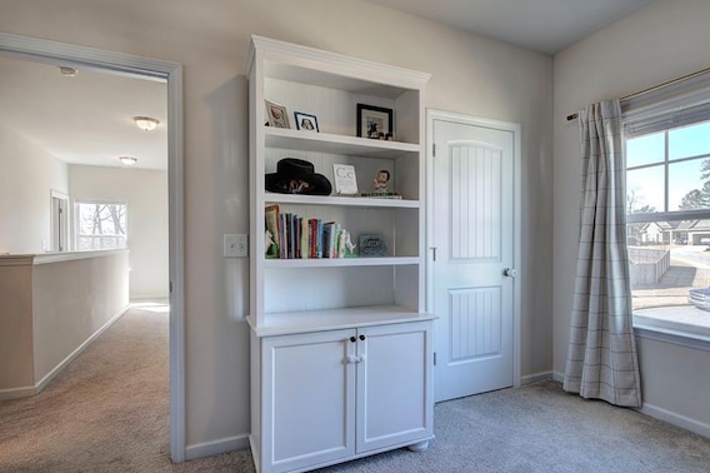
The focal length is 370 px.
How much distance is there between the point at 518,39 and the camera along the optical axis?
2.90 m

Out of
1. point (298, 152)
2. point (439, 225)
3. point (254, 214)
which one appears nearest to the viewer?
point (254, 214)

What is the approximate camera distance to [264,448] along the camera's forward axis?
5.60 ft

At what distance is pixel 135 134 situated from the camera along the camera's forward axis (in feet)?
17.0

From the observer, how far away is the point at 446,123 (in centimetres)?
270

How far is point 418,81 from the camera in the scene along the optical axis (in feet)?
7.20

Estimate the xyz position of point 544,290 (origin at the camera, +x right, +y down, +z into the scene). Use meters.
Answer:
(1.57, 0.45, 3.06)

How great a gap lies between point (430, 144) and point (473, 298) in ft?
3.84

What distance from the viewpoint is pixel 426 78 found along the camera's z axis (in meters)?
2.21

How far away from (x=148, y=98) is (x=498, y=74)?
3314mm

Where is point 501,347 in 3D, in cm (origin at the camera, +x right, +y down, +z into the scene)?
(114, 86, 287)

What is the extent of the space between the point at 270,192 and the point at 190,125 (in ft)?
1.81

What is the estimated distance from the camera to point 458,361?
8.92 feet

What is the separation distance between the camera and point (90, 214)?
733 centimetres

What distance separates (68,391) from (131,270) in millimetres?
5154

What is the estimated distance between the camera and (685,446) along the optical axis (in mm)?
2032

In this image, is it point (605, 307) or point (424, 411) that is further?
point (605, 307)

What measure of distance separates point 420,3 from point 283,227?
1744 millimetres

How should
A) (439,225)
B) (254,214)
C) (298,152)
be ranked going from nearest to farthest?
(254,214) → (298,152) → (439,225)

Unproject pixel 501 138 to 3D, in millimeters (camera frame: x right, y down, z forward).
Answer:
(1139, -757, 2919)

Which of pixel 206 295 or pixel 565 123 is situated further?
pixel 565 123

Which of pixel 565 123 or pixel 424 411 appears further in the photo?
pixel 565 123

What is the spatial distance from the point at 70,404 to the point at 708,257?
4273 mm
